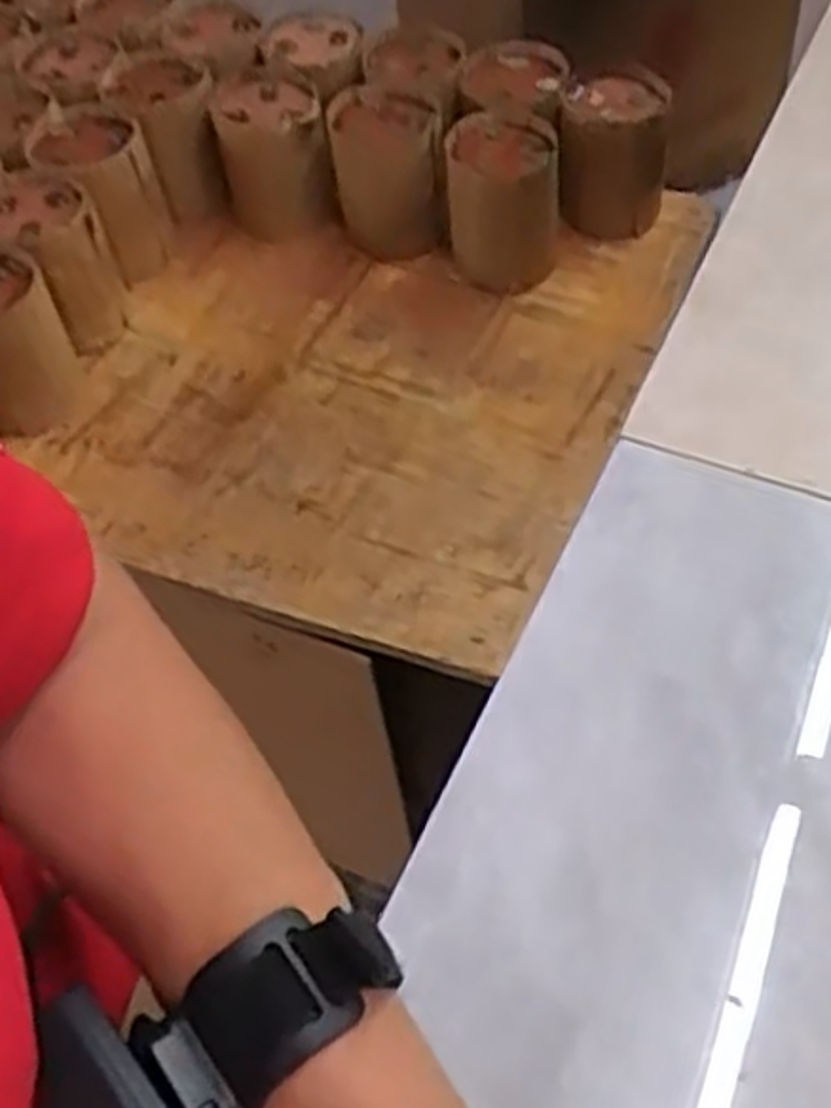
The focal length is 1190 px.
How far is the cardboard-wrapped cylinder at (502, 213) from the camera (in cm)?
91.8
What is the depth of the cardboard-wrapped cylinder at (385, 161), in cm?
94.2
